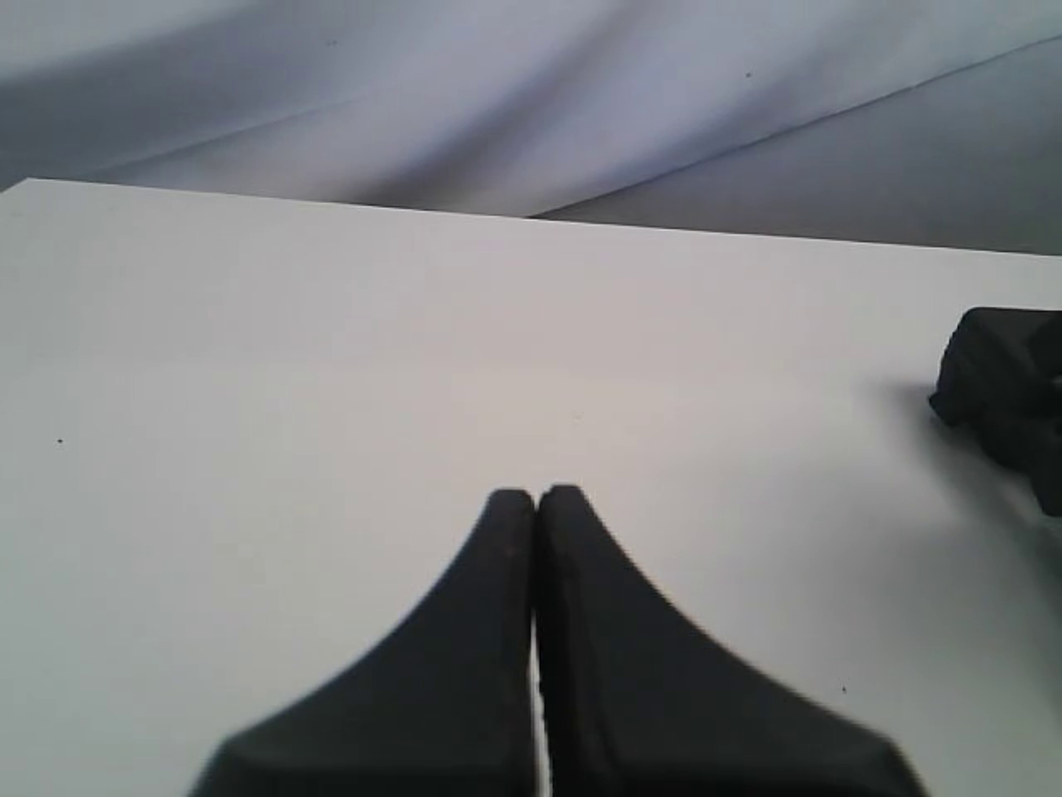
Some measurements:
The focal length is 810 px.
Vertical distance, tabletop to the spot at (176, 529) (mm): 0
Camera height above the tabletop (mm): 271
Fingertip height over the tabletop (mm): 180
